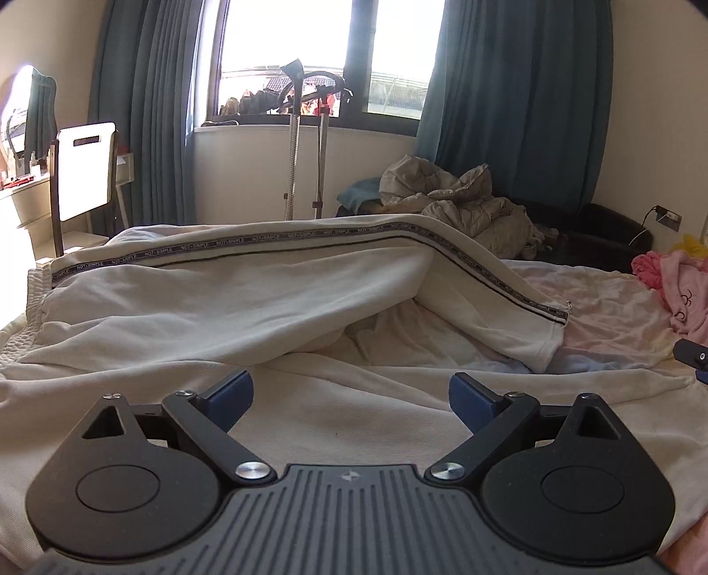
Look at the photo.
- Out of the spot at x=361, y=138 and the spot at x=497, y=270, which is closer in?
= spot at x=497, y=270
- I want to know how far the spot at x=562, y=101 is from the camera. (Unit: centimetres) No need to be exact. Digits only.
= 139
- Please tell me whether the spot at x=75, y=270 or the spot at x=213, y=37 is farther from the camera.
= spot at x=213, y=37
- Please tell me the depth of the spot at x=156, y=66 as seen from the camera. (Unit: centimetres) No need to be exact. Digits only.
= 120
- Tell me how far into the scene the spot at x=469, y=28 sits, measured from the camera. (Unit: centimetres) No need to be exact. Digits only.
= 120
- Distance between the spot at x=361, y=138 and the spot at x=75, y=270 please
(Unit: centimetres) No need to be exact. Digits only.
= 154
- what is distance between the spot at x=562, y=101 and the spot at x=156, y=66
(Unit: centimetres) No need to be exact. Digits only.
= 225
